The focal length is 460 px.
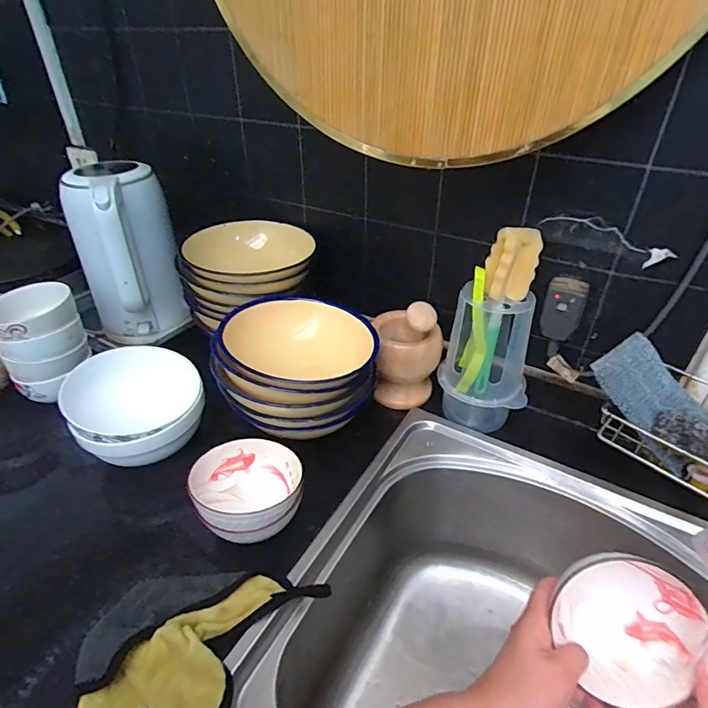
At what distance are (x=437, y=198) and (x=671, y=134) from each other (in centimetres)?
25.1

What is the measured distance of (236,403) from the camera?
54.3 cm

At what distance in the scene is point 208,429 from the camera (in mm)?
694

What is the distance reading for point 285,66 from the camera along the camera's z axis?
44.1 cm

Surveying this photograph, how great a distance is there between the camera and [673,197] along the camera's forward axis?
0.473 metres

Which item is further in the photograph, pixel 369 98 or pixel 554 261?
pixel 554 261

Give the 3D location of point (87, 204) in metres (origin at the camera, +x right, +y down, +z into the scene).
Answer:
(-0.353, -0.199, 0.610)

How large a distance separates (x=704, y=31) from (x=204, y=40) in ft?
2.174

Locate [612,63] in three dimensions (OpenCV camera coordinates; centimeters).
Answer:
(20.4, -22.9, 36.3)

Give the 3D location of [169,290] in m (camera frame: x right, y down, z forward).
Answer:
(-0.310, -0.107, 0.775)

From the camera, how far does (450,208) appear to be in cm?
60.4

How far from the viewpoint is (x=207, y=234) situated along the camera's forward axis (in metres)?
0.692

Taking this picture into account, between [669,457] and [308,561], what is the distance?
353 millimetres

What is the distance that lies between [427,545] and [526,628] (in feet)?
0.874

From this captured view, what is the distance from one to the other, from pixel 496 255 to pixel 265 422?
32.5 cm

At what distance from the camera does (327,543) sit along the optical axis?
1.605 ft

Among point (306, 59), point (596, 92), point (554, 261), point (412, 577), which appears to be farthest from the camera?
point (412, 577)

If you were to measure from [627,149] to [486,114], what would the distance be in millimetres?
170

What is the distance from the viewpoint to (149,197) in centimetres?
68.2

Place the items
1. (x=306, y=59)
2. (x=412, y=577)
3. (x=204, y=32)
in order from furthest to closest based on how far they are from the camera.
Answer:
1. (x=204, y=32)
2. (x=412, y=577)
3. (x=306, y=59)

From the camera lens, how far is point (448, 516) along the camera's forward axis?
618mm

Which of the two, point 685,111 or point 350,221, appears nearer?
point 685,111

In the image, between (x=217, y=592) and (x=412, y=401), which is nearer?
(x=217, y=592)
